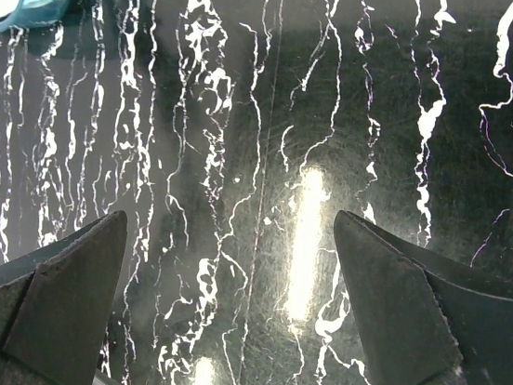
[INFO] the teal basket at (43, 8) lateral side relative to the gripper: Left
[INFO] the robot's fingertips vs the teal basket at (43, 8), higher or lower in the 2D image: Lower
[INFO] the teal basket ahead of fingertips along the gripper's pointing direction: 36.7 centimetres
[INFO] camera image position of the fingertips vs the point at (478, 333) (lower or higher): Higher
